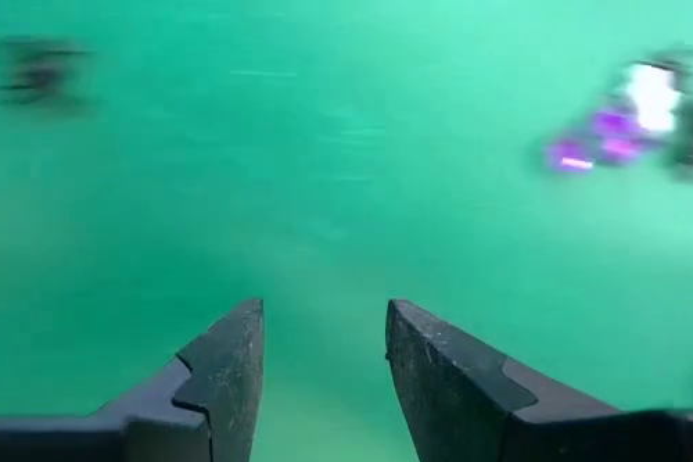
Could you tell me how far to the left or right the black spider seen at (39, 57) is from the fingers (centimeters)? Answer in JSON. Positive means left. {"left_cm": 10}
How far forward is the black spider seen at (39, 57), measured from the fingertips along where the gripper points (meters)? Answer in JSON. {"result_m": 0.08}
